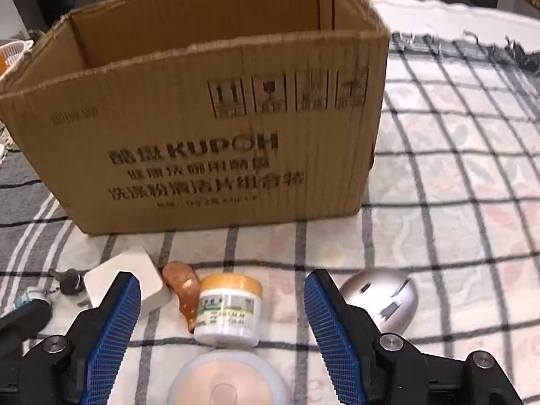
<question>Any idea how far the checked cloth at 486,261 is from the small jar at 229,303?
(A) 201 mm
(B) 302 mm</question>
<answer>A</answer>
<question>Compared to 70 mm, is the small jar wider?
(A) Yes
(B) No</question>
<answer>B</answer>
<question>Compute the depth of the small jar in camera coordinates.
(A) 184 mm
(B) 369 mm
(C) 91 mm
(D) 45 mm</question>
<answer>A</answer>
